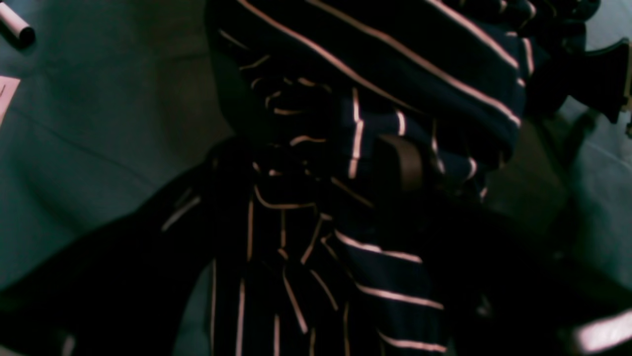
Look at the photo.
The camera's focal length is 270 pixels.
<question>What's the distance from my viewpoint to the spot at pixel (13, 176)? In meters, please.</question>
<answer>0.217 m</answer>
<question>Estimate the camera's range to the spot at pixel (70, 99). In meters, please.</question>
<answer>0.232 m</answer>
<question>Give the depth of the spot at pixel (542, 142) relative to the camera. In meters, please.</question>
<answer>0.234 m</answer>
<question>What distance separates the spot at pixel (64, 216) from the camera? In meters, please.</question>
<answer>0.211 m</answer>
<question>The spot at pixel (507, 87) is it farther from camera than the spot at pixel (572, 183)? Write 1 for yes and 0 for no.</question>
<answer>0</answer>
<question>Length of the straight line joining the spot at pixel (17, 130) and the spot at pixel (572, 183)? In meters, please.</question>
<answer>0.478 m</answer>
